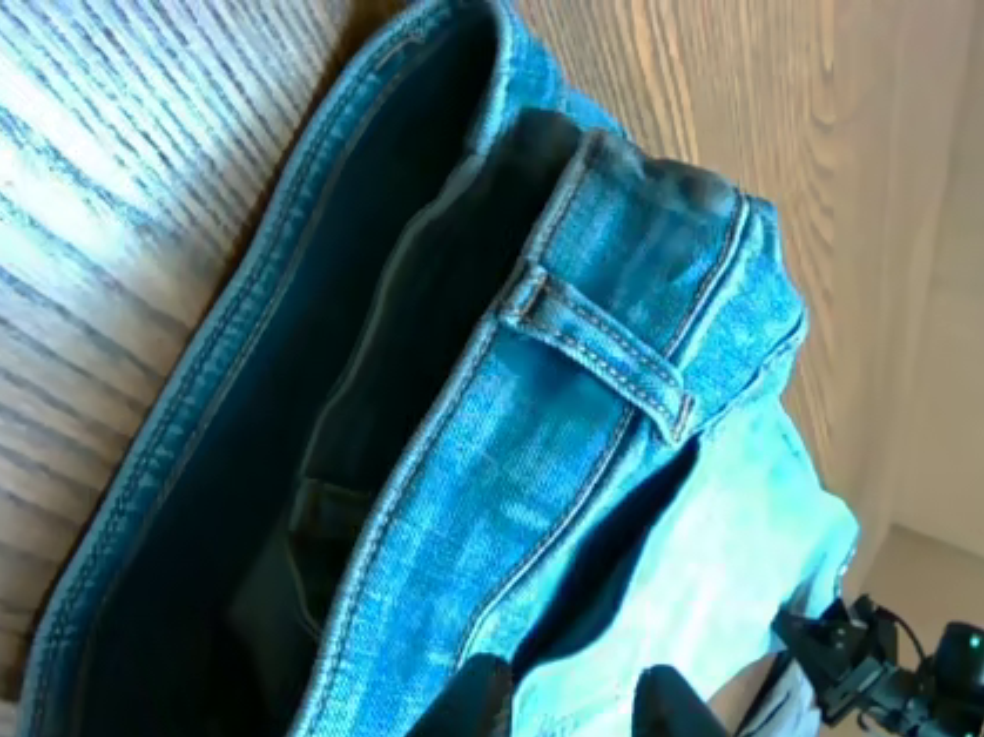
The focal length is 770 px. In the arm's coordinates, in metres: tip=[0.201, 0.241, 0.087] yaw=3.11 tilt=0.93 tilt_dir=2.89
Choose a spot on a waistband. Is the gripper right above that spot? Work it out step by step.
Waistband: at (600, 353)
Spot straight below the gripper: (142, 402)
Error right in the picture: about 0.057 m
Error up in the picture: about 0.009 m
Picture right, in the arm's axes = (cos(yaw), sin(yaw)) = (cos(3.11), sin(3.11)) = (-1.000, 0.032)
Picture up, in the arm's axes = (-sin(yaw), cos(yaw)) = (-0.032, -1.000)
Move = error right * picture right + error up * picture up = 0.057 * (-1.000, 0.032) + 0.009 * (-0.032, -1.000) = (-0.057, -0.007) m
New position = tip + move = (0.201, 0.241) + (-0.057, -0.007) = (0.144, 0.234) m
Distance to move = sqrt((-0.057)^2 + (-0.007)^2) = 0.057 m
Lined up (within 0.02 m)? 0.057 >= 0.02, so no
